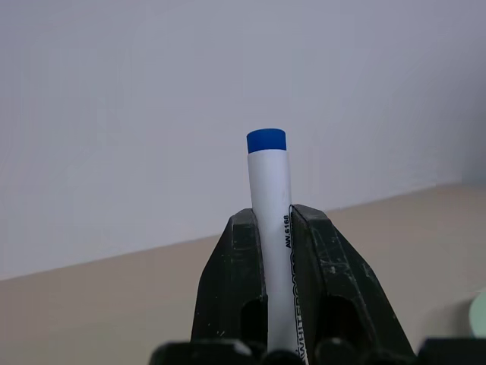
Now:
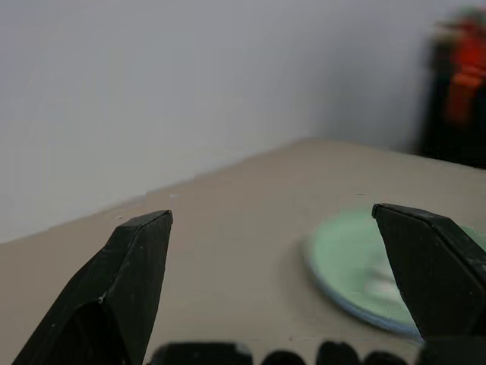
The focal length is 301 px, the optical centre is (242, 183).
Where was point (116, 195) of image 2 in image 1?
hidden
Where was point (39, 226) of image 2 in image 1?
[174, 241]
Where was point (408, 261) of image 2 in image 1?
on the gripper
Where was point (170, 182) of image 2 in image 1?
hidden
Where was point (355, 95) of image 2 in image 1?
out of view
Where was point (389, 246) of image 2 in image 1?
on the gripper
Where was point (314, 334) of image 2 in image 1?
out of view
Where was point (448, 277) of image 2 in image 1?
on the gripper
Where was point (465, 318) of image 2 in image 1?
on the gripper
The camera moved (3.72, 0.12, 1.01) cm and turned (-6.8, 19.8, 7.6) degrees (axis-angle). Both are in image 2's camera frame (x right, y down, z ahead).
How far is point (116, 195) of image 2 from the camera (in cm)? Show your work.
In image 1: hidden, so can't triangulate
Depth ≈ 57.7 cm
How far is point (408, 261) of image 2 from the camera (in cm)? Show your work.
In image 1: it moves with the camera, so can't triangulate
Depth ≈ 8.4 cm
